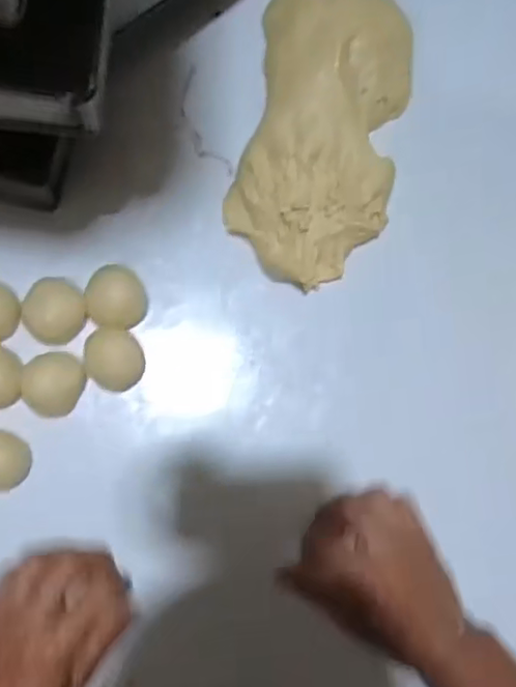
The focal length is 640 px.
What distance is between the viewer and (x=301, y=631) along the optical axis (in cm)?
51.7

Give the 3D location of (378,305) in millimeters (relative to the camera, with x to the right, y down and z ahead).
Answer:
(194, -61, 1030)

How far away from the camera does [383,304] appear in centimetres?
102.6

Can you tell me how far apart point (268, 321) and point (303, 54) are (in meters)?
0.211

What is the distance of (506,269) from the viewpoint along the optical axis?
931mm

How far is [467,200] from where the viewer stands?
3.113 feet

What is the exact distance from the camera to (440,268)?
3.240 feet

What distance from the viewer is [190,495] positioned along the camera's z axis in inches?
20.01

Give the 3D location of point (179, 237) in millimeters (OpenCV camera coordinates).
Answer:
(-63, -85, 522)

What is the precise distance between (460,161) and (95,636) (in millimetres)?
794

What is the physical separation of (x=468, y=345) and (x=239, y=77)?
58.6 centimetres

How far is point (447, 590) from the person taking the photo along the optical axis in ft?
1.537

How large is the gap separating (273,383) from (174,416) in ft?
0.271

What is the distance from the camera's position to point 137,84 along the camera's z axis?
1.725 ft

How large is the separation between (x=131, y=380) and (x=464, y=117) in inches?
26.24

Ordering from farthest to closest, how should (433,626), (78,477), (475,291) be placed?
(475,291)
(78,477)
(433,626)

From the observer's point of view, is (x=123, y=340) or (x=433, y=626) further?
(x=123, y=340)

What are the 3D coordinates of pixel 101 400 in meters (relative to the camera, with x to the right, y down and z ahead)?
(-0.120, 0.044, 0.498)

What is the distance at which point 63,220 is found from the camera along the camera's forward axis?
516 mm

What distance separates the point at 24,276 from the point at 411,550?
0.358 metres

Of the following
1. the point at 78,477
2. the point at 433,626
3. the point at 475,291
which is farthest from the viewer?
the point at 475,291

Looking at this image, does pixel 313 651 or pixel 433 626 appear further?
pixel 313 651
